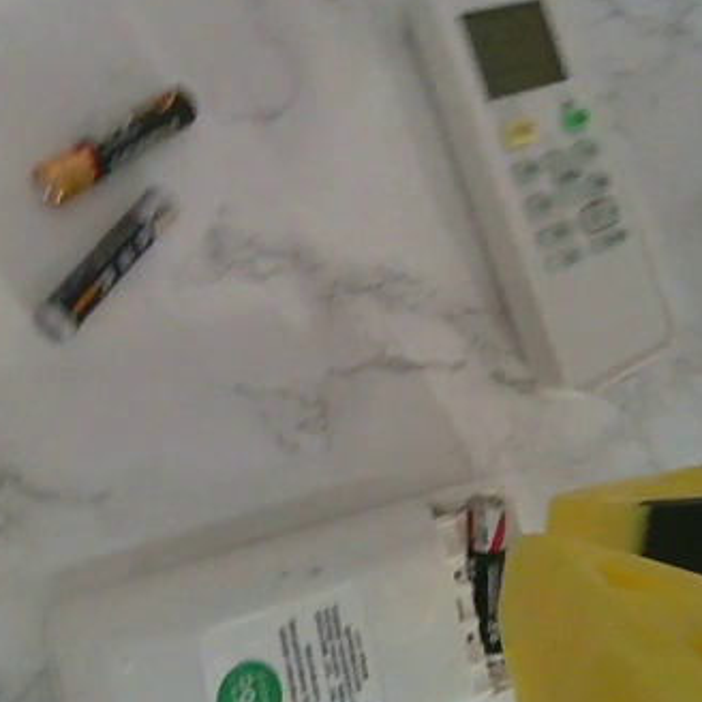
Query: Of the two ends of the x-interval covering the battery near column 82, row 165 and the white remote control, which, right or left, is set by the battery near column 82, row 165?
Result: left
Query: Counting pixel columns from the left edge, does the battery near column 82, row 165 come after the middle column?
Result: no
